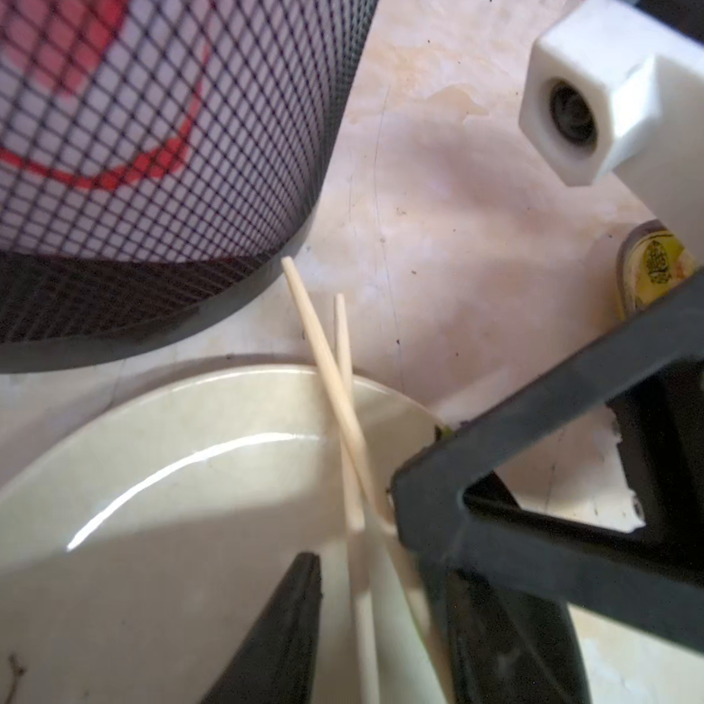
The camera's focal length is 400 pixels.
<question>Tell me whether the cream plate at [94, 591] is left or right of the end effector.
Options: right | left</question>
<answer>left</answer>
